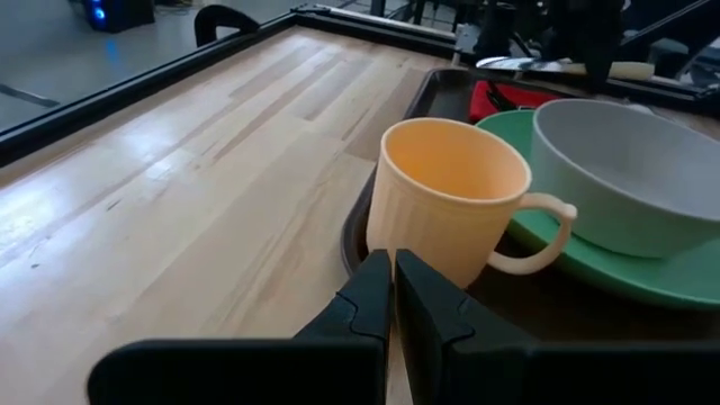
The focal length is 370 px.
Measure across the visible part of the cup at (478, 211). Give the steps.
True size ≈ 12.1 cm
Edge pixels: (377, 169), (562, 246)
Apparent size = √((562 - 377)² + (246 - 169)²) = 200 px
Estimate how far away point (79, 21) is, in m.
2.963
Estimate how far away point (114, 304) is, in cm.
21.4
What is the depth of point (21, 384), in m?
0.177
